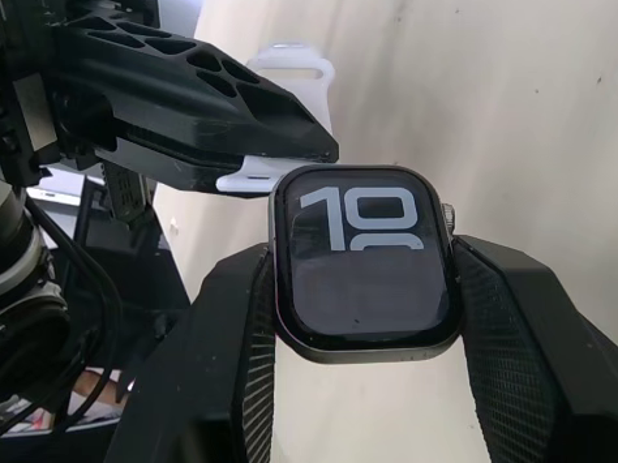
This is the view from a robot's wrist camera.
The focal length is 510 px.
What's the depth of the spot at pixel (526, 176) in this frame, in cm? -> 14.1cm or so.
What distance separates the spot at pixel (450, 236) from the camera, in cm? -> 10.0cm, roughly.
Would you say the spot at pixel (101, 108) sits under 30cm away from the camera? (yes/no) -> Yes
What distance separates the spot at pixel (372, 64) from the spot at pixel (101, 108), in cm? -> 14.9cm
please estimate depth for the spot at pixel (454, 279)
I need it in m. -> 0.095m, roughly.
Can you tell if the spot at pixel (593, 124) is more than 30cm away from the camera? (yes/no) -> No
